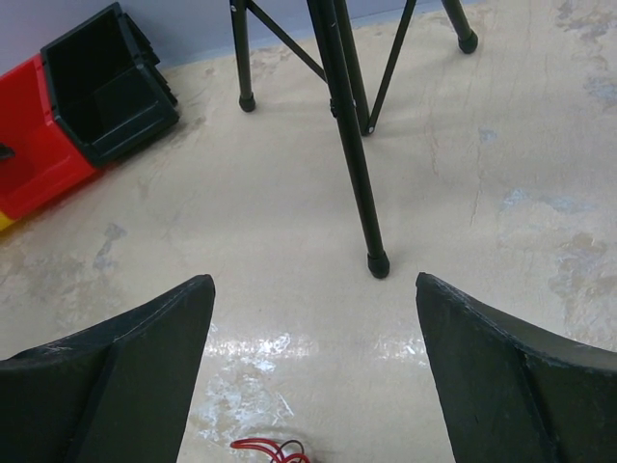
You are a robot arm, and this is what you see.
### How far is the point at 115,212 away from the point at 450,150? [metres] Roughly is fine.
Close to 0.39 metres.

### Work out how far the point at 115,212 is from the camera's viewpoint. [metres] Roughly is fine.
0.45 metres from the camera.

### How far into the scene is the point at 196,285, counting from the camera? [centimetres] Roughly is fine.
Around 13 centimetres.

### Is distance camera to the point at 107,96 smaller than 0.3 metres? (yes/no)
no

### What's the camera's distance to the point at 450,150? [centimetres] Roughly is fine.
Its depth is about 37 centimetres.

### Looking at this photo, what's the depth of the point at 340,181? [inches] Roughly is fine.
Depth: 15 inches.

